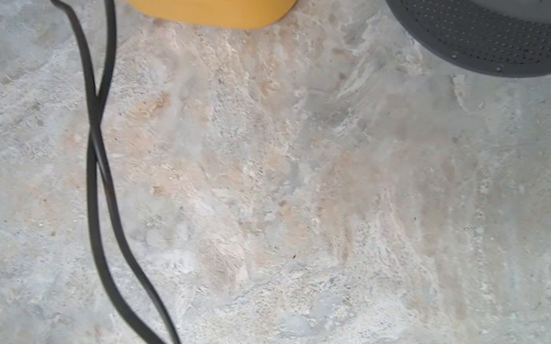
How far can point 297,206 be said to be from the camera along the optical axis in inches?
10.42

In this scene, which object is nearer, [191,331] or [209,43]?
[191,331]

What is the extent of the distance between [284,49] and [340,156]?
0.280ft

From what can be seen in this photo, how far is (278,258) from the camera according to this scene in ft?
0.858

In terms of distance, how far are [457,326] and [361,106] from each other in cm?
15.2

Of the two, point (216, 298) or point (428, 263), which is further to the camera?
point (216, 298)

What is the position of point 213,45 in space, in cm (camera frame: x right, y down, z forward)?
(-4.6, -8.6, 29.5)

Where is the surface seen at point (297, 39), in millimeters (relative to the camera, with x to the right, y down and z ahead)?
(17, -88, 283)

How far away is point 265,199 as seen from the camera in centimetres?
27.0

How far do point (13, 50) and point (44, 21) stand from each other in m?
0.033

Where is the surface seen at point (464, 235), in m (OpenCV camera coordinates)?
(0.125, 0.040, 0.240)

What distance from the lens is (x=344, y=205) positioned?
258mm

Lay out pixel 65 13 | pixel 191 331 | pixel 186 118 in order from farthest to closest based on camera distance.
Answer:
pixel 65 13 → pixel 186 118 → pixel 191 331

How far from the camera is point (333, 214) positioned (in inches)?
10.19

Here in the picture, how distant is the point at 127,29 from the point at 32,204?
145 mm

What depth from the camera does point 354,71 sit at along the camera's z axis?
0.272m

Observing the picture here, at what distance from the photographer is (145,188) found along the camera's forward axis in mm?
288

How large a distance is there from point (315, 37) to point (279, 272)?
0.522ft

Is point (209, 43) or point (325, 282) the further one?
point (209, 43)

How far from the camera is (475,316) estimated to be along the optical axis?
23.1 centimetres

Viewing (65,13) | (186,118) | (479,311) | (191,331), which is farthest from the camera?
(65,13)

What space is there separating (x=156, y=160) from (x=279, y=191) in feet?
0.312

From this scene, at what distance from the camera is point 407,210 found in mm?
250
